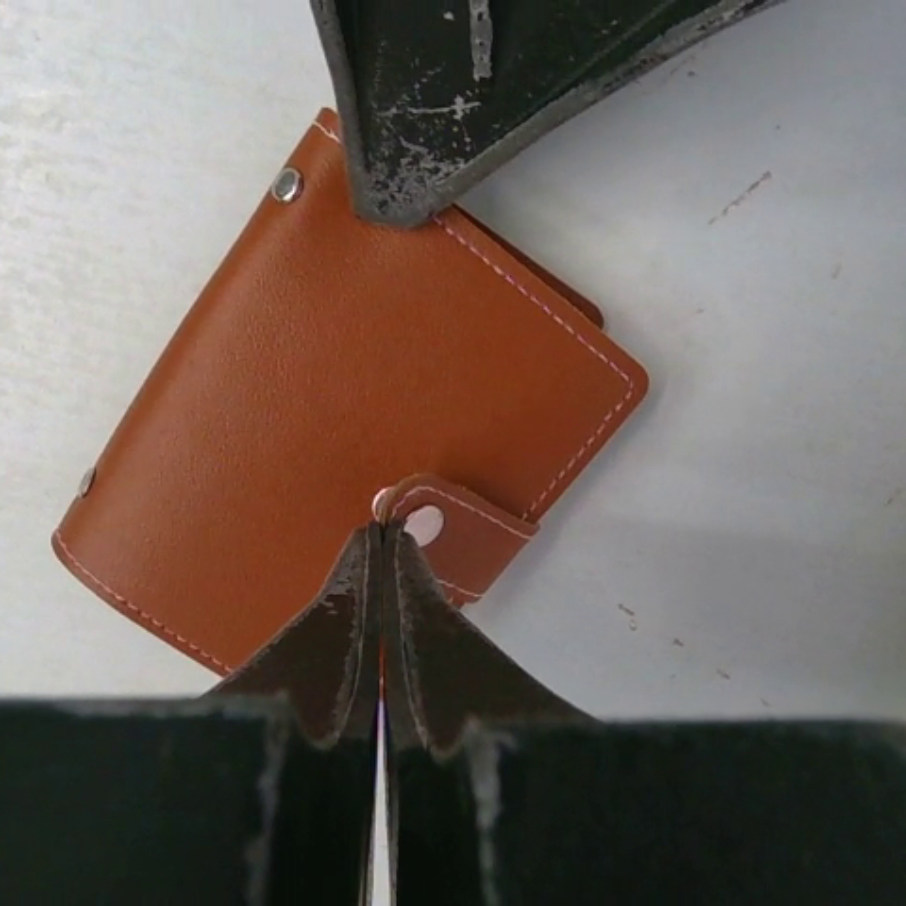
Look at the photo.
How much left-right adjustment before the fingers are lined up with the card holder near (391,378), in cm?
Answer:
Taken left-right from the claw, the card holder near (391,378) is located 0.2 cm right.
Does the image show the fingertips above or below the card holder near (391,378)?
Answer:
In the image, the fingertips are below the card holder near (391,378).
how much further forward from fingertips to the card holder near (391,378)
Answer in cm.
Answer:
Ignoring sideways offset, the card holder near (391,378) is ahead of the fingertips along the approach axis by 3.0 cm.
